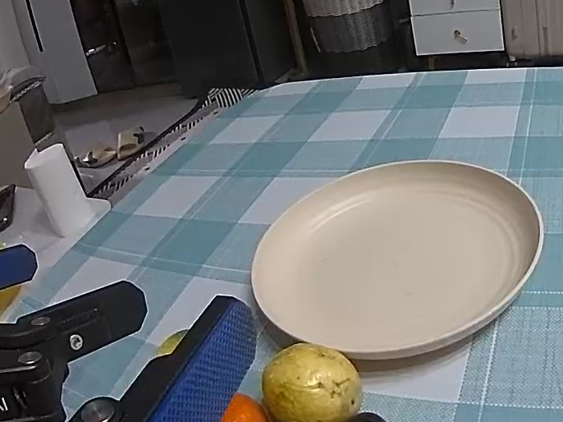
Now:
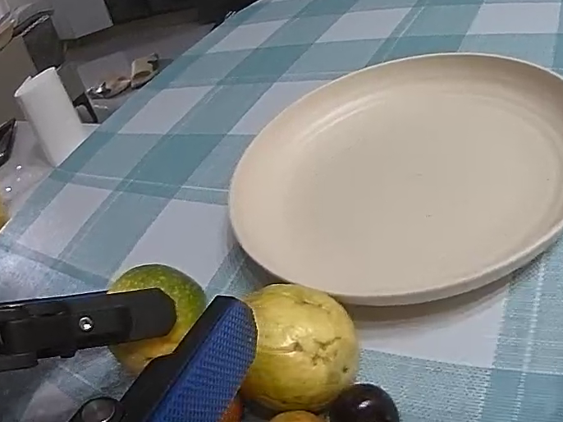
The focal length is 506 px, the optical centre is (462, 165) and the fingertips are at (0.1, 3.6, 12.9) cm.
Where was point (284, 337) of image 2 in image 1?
[310, 378]
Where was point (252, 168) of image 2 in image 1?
[268, 255]
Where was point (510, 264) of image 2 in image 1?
[470, 328]
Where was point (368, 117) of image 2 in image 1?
[359, 213]
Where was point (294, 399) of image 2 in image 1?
out of view
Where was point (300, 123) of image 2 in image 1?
[304, 218]
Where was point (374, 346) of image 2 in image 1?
[371, 389]
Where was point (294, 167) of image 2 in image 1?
[301, 253]
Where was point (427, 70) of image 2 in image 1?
[406, 174]
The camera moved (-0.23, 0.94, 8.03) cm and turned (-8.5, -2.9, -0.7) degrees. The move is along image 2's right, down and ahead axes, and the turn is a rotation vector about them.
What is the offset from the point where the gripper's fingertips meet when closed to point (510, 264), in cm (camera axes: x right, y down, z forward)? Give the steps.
In image 1: (470, 328)
Lens distortion: too large to triangulate
Depth by eye ≈ 19.6 cm
Right of the camera = (x − centre x) × depth ÷ focal length = (510 − 462) × 19.6 ÷ 506 = 1.9 cm
Down from the camera = (y − centre y) × depth ÷ focal length = (264 − 165) × 19.6 ÷ 506 = 3.8 cm
Offset = (right, down, depth) − fingertips = (1.9, 3.8, 19.6) − (0.1, 3.6, 12.9) = (1.8, 0.2, 6.7) cm
Is that point where the fingertips would close? no
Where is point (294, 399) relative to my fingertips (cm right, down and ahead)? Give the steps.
In image 1: out of view, so can't triangulate
Depth by eye ≈ 15.7 cm
Right of the camera ≈ -5.9 cm
Down from the camera ≈ 8.2 cm
Offset = (right, down, depth) − fingertips = (-5.9, 8.2, 15.7) − (0.1, 3.6, 12.9) = (-6.0, 4.6, 2.8) cm
Is that point where the fingertips would close? no
